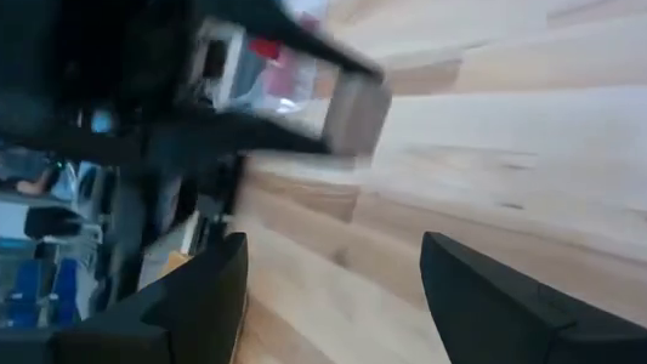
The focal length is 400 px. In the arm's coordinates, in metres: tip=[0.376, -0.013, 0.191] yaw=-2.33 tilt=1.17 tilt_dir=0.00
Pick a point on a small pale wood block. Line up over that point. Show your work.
Small pale wood block: pixel (361, 101)
Going straight down, the gripper lands at: (638, 291)
Gap right in the image ≈ -0.018 m
Gap up in the image ≈ 0.068 m
Image right, in the arm's axes = (cos(yaw), sin(yaw)) = (cos(-2.33), sin(-2.33)) = (-0.688, -0.725)
Image up, in the arm's axes = (-sin(yaw), cos(yaw)) = (0.725, -0.688)
Move = gap right × image right + gap up × image up = -0.018 × (-0.688, -0.725) + 0.068 × (0.725, -0.688) = (0.062, -0.034) m
Goal = tip + move = (0.376, -0.013) + (0.062, -0.034) = (0.438, -0.047) m
Length of the move = √(0.062² + (-0.034)²) = 0.071 m
Lined up before moving (within 0.02 m)? 0.071 ≥ 0.02, so no
